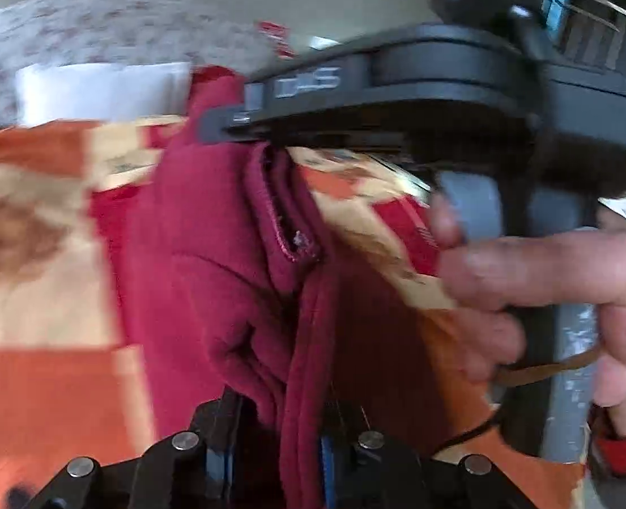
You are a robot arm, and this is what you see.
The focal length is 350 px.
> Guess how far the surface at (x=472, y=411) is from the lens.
About 317 mm.
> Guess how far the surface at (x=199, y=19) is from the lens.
About 765 mm.
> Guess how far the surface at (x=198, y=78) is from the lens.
About 806 mm.
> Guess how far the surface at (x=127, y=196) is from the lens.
About 393 mm.
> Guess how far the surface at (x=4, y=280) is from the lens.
About 193 mm.
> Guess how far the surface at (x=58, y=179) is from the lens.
About 350 mm.
